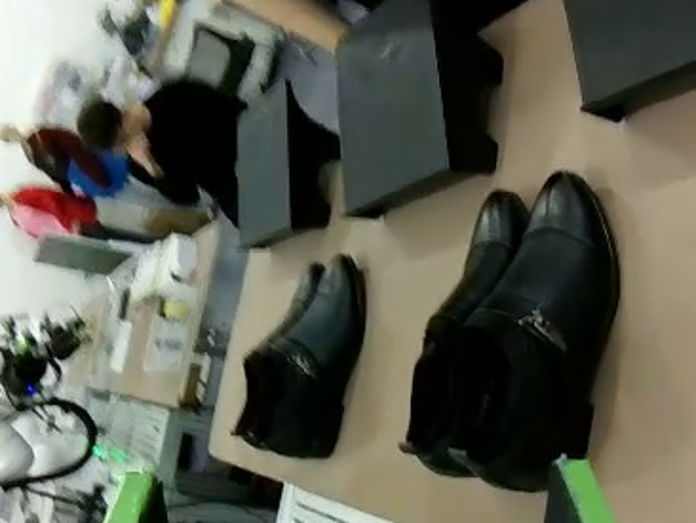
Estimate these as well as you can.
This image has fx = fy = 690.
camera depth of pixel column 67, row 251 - 2.42m
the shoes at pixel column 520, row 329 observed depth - 0.49m
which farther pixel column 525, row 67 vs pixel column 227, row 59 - pixel column 227, row 59
